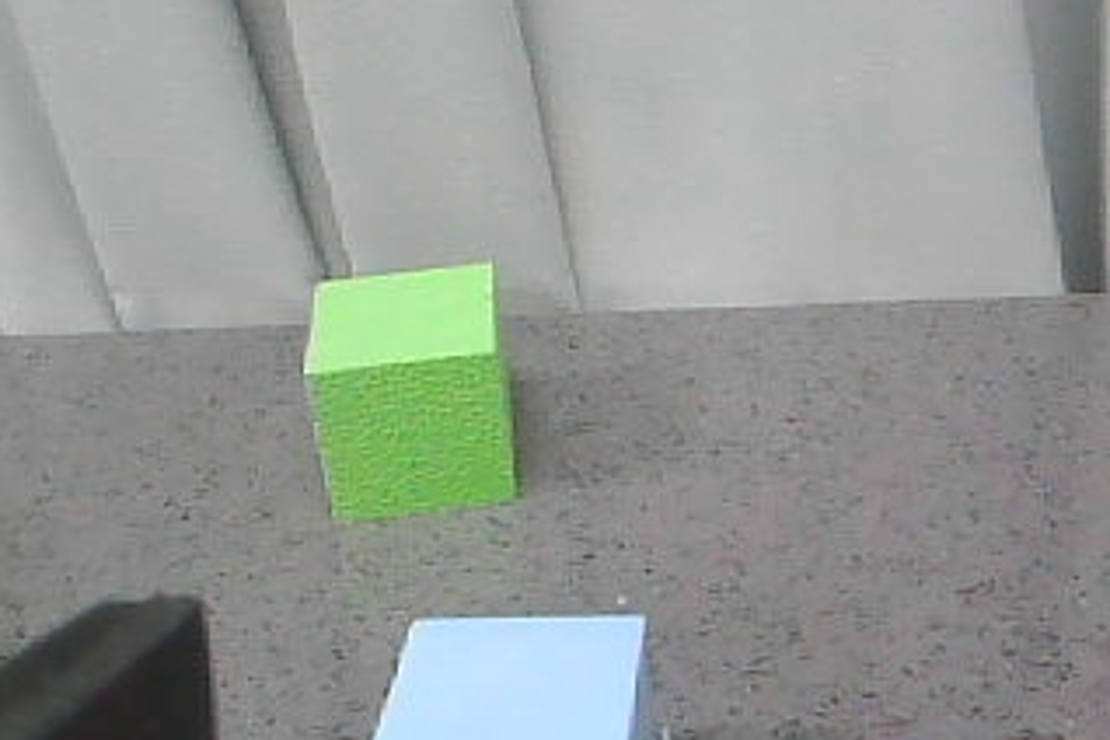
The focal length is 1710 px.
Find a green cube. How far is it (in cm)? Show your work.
Position in the image: (403, 354)
Edges: (392, 272), (423, 508)
Span in the image = √((423 − 392)² + (508 − 272)²) = 238 px
Actual span ≈ 8.2 cm
Depth = focal length × actual span / span in the image = 1710 × 8.2 / 238 = 58.9 cm
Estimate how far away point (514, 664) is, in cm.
41.9
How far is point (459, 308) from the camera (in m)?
0.572
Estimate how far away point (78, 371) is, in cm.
66.6
